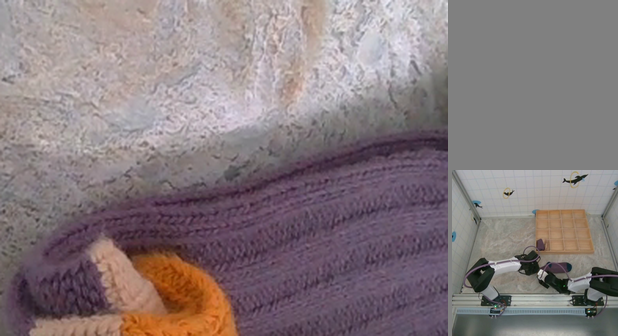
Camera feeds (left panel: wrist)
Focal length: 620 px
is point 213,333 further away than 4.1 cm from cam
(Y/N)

Y

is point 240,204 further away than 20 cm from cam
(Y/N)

N

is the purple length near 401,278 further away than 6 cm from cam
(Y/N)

Y

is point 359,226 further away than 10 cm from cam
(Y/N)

Y

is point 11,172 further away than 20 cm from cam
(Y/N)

N

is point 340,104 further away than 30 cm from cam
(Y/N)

N

